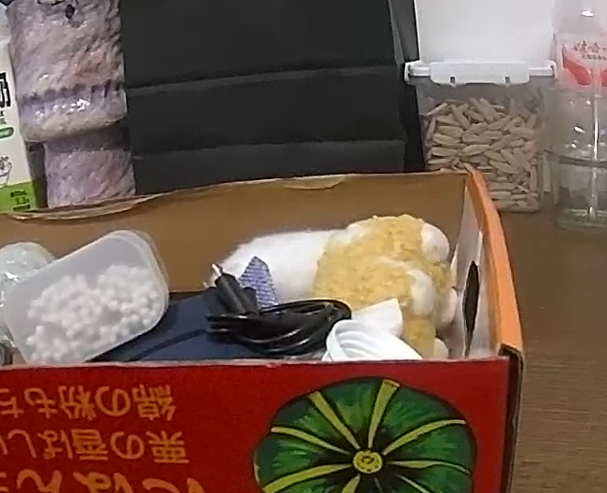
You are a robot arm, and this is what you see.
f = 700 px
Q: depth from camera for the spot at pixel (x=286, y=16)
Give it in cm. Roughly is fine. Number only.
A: 57
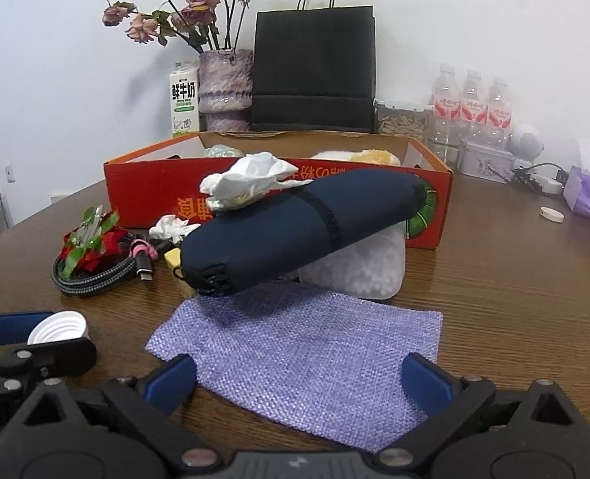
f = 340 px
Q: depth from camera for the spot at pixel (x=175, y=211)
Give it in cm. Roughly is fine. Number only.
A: 31
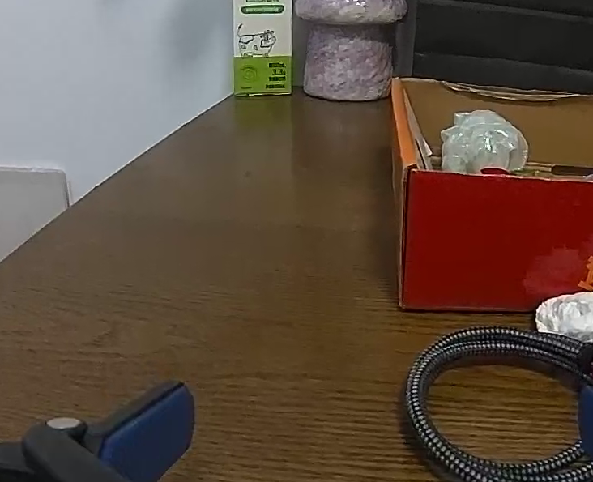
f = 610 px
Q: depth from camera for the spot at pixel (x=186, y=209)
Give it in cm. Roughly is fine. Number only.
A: 42
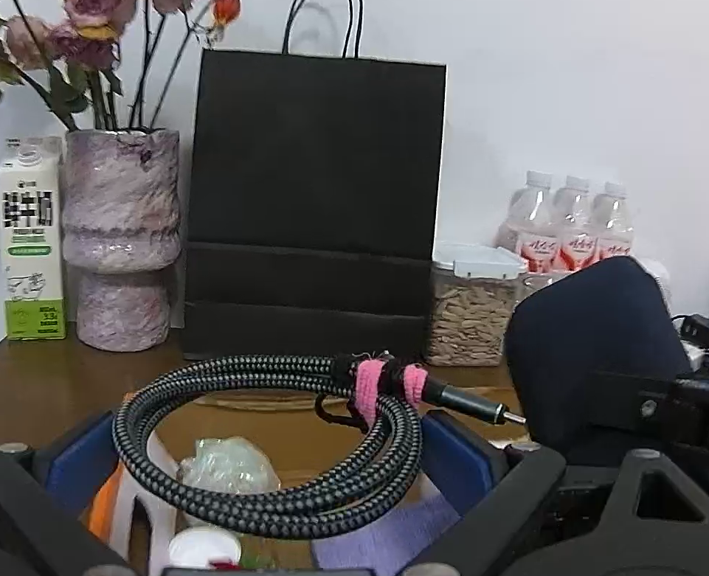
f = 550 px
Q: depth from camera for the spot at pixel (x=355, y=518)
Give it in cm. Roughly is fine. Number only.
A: 12
